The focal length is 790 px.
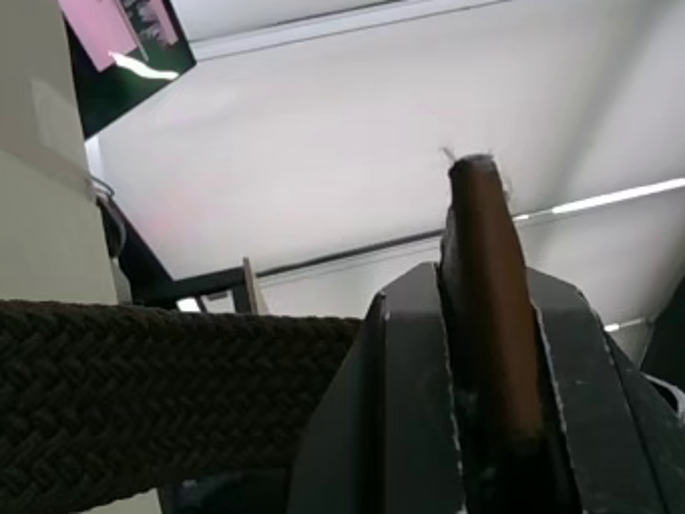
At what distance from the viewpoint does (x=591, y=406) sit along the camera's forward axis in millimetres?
65

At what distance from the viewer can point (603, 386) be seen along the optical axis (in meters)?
0.067

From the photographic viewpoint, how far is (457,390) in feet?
0.228

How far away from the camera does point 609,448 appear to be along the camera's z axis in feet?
0.202

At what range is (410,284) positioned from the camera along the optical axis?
8.2cm

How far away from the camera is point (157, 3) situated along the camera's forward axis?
1.132 m

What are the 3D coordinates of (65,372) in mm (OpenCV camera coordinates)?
(-37, 15, 109)

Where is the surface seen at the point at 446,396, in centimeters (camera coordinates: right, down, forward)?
(0.9, 1.2, 6.6)

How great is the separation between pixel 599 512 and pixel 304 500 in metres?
0.022

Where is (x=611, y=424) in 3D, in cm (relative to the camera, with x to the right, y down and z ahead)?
(2.2, 1.4, 6.3)

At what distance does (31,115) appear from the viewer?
22.15 inches

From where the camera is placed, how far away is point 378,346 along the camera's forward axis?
7.5cm

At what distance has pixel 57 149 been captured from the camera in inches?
24.10
